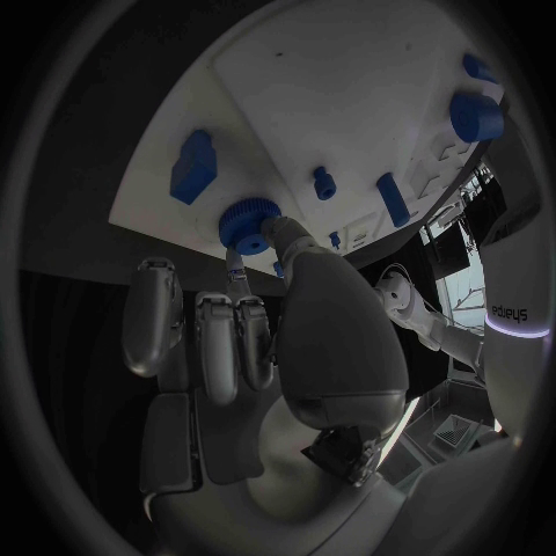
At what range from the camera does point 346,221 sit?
19.9 cm

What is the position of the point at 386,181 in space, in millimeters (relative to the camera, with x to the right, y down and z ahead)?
(95, -65, 102)

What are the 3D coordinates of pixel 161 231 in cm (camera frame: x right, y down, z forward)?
(-9.5, -3.2, 11.0)

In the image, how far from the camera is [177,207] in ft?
0.319

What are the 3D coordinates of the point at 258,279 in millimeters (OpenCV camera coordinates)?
(-31, 4, 329)

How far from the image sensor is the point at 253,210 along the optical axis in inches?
4.51

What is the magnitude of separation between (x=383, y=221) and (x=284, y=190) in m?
0.195

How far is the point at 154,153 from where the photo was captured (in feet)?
0.191

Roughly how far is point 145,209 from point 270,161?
0.092 metres

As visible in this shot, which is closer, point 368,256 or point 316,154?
point 316,154

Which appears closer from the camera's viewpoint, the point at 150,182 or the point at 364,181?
the point at 150,182

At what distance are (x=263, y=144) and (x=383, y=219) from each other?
0.226 meters

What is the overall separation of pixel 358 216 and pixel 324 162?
13.7 cm

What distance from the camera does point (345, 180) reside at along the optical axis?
0.336 ft

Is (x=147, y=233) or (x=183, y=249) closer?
(x=147, y=233)

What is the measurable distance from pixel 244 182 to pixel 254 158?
0.059 feet

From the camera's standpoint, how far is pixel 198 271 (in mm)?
213

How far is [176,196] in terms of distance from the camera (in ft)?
0.198

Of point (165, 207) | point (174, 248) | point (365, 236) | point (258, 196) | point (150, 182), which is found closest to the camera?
point (150, 182)

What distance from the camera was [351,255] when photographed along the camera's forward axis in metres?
0.396

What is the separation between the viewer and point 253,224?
0.127 meters

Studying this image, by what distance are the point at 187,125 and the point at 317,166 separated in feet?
0.252

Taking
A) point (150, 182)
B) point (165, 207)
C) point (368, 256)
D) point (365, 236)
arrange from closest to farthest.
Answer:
point (150, 182), point (165, 207), point (365, 236), point (368, 256)
